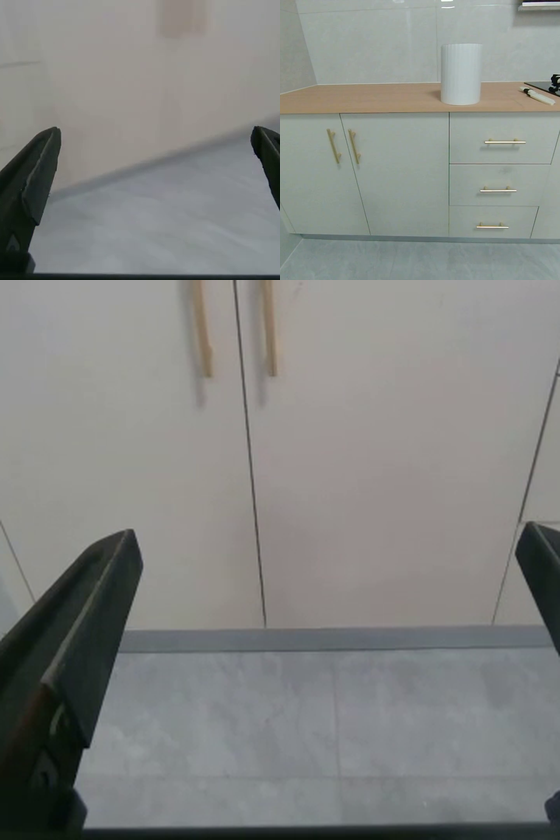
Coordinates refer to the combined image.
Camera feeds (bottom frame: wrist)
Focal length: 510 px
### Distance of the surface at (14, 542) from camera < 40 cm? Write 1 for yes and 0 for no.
0

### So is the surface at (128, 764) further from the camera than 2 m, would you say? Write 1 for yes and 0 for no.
0

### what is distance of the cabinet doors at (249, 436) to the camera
approx. 73.5 cm

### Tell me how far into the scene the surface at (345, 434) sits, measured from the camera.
approx. 73.0 cm

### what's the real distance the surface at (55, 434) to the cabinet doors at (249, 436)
approx. 28.0 cm

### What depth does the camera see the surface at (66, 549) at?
approx. 85.2 cm

